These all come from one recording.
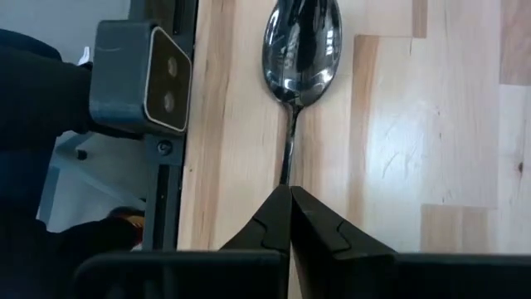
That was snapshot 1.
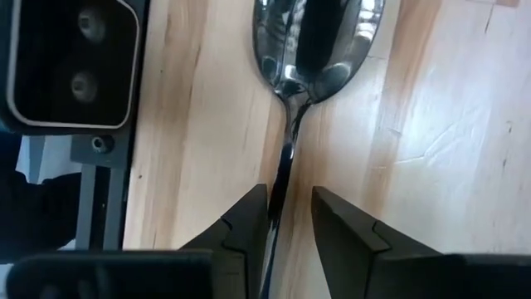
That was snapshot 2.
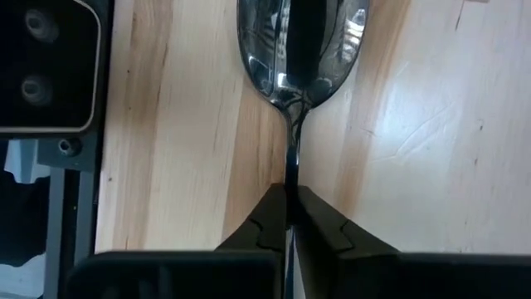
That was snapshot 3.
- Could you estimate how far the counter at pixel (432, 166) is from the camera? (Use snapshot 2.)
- The counter at pixel (432, 166) is at a depth of 10.5 centimeters.
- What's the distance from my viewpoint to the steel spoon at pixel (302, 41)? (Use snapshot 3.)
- The steel spoon at pixel (302, 41) lies at roughly 9.2 centimeters from the camera.
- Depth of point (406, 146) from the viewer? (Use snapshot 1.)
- Point (406, 146) has a depth from the camera of 15.8 centimeters.
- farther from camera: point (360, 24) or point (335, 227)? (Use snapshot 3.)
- Of point (360, 24) and point (335, 227), the one sitting further away is point (360, 24).
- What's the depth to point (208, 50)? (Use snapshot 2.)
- The scene depth at point (208, 50) is 10.3 centimeters.
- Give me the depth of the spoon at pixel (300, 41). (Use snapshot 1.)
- The camera sees the spoon at pixel (300, 41) at a depth of 14.0 centimeters.
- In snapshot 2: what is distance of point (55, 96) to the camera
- The picture puts point (55, 96) at a depth of 7.2 centimeters.
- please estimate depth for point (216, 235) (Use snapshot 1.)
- Along the camera's viewing axis, point (216, 235) is 15.8 centimeters out.
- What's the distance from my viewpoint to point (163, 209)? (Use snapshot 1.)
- The distance between the lens and point (163, 209) is 16.1 centimeters.
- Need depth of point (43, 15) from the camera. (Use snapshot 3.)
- The picture puts point (43, 15) at a depth of 7.7 centimeters.
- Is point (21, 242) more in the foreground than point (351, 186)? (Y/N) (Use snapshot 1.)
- N.
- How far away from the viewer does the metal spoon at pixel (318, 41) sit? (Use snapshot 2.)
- The metal spoon at pixel (318, 41) sits 9.4 centimeters from the camera.
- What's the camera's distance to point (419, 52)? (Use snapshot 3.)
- Point (419, 52) appears at a camera distance of 9.8 centimeters.
